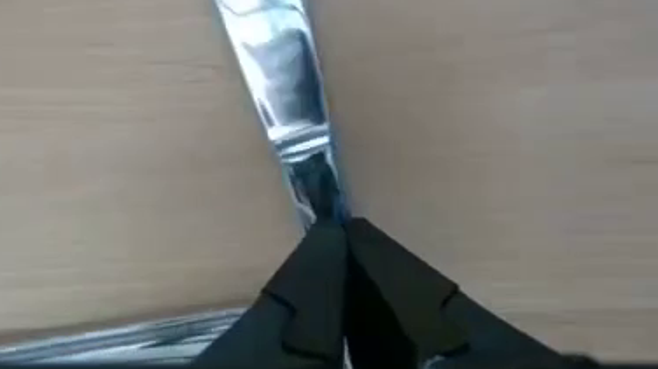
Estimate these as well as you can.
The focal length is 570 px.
**Question:** Estimate the distance between the camera and point 258,30.
1) 0.114 metres
2) 0.403 metres
3) 0.215 metres
**Answer:** 1)

**Question:** how far away is point 105,181 from the camera in this shot
1) 0.078 metres
2) 0.125 metres
**Answer:** 2)

**Question:** How much greater is the camera distance to point 385,98 than to point 317,259?
1) 0.034 metres
2) 0.008 metres
3) 0.072 metres
4) 0.016 metres
**Answer:** 1)

**Question:** Estimate how far from the lens point 247,222 is.
1) 0.080 metres
2) 0.124 metres
**Answer:** 2)

**Question:** Checking: how far is point 46,9 from my camera right now?
1) 0.058 metres
2) 0.118 metres
3) 0.495 metres
4) 0.242 metres
**Answer:** 2)

**Question:** Camera distance of point 268,4?
1) 0.192 metres
2) 0.113 metres
**Answer:** 2)

